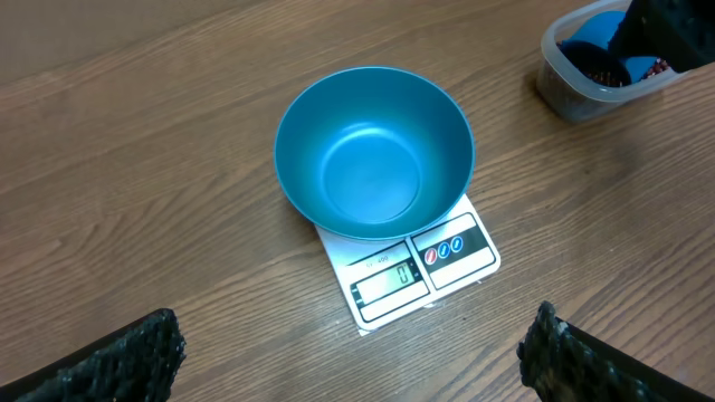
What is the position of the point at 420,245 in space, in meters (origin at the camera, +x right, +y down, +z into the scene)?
(0.060, 0.042, 0.352)

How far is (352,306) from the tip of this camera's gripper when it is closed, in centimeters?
24.7

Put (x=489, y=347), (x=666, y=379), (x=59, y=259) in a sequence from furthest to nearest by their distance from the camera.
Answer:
1. (x=59, y=259)
2. (x=489, y=347)
3. (x=666, y=379)

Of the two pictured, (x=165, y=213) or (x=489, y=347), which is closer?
(x=489, y=347)

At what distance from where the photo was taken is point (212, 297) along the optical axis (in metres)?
0.354

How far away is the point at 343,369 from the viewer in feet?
1.075

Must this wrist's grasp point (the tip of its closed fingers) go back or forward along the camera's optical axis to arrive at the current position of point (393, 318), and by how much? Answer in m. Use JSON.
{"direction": "forward", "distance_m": 0.236}

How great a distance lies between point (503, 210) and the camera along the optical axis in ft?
1.270

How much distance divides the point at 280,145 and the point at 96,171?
10.14 inches

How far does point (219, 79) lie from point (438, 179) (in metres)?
0.312

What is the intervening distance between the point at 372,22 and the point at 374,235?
1.096ft

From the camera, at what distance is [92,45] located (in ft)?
1.602

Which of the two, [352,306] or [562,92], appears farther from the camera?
[562,92]

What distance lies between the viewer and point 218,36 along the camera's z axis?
1.624 feet

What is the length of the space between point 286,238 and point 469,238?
0.185 meters

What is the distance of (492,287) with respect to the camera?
0.355m

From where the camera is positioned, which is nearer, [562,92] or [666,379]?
[666,379]

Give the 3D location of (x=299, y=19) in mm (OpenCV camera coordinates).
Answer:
(-82, -255, 505)

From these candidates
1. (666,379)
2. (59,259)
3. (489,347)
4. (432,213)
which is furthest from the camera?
(59,259)

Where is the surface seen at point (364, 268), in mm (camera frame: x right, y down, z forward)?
(6, 63, 344)

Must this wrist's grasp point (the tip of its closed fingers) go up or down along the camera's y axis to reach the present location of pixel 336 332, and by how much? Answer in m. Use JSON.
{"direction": "down", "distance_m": 0.089}

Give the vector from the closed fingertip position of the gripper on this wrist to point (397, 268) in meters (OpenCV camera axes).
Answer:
(0.037, 0.030, 0.250)

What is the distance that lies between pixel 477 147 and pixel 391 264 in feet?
0.578

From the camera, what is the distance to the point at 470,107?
0.441 metres

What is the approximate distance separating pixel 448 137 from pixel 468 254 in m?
0.113

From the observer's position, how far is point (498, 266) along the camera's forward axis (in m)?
0.349

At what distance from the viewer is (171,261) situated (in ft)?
1.212
